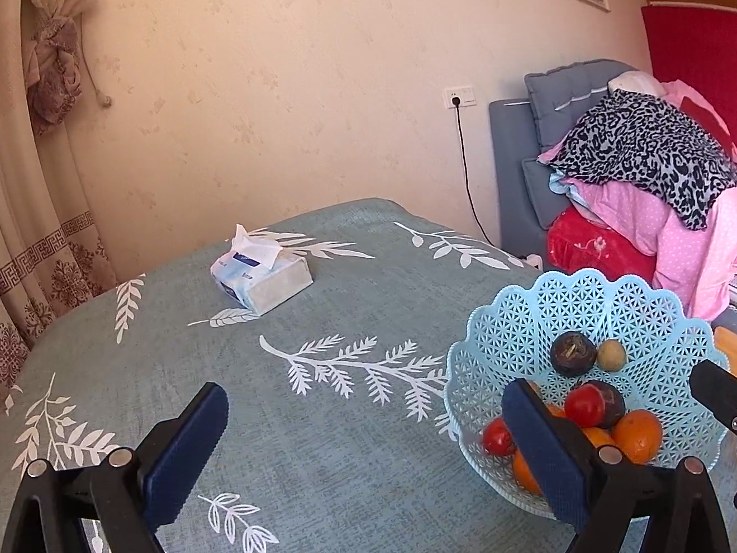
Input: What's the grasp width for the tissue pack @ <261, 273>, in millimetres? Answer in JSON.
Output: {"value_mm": 87}
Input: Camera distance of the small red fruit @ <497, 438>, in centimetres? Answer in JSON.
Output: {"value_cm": 18}
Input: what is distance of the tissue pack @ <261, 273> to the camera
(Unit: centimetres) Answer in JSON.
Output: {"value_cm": 41}
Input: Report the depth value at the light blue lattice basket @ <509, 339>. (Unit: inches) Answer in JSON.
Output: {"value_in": 11}
